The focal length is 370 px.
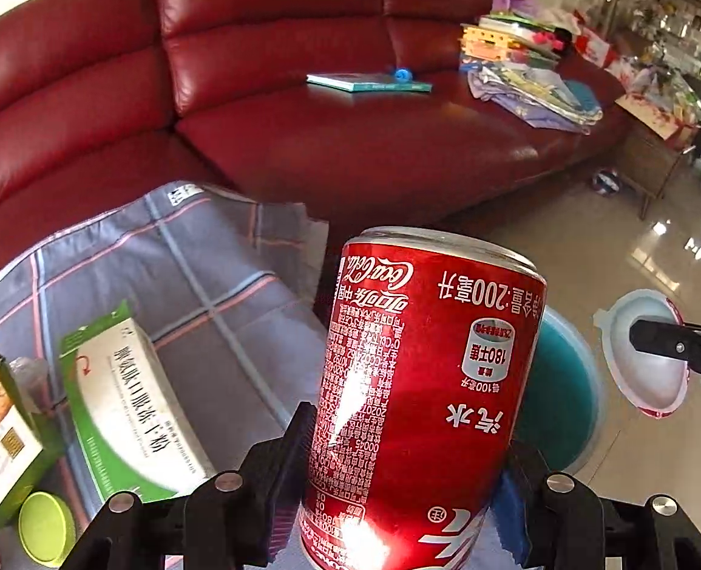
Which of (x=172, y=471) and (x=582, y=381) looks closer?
(x=172, y=471)

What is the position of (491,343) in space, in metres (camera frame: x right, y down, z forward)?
(0.030, 0.012, 0.075)

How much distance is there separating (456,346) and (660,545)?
6.2cm

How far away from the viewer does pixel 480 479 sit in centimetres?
7.7

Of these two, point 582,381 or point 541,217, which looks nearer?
point 582,381

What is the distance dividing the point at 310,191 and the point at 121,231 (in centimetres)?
28.7

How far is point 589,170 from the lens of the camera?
4.078 feet

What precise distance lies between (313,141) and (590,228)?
4.043ft

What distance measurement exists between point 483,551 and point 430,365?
0.620ft

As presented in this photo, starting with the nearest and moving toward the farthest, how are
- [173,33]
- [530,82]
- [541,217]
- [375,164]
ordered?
[375,164], [173,33], [530,82], [541,217]

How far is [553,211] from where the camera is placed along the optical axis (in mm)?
1344

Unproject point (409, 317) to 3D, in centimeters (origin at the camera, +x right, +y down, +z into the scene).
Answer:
(1.2, 0.7, 7.8)

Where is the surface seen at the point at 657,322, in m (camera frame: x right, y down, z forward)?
(0.168, 0.016, 0.153)

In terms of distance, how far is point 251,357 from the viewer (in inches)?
10.67

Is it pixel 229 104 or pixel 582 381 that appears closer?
pixel 582 381

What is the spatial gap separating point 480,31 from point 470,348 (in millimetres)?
1465

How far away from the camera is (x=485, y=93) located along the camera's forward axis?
957 millimetres

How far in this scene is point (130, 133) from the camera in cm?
73.8

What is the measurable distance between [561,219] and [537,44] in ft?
2.390

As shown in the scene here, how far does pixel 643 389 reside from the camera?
148 millimetres

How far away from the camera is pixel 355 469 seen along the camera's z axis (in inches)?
3.12

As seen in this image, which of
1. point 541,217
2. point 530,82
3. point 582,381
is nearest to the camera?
point 582,381

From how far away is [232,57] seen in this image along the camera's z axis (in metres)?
0.806
